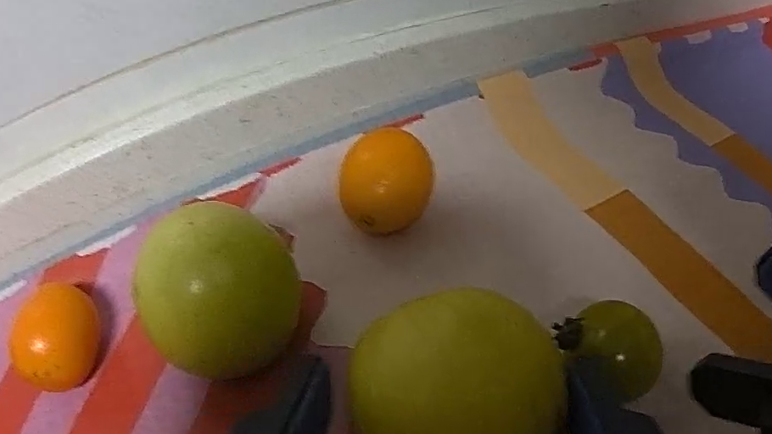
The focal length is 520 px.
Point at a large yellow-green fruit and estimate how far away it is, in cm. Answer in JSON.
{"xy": [458, 378], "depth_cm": 9.7}
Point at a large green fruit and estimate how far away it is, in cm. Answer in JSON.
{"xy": [218, 283], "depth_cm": 12.2}
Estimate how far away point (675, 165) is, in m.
0.213
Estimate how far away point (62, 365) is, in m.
0.123
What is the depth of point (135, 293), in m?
0.123
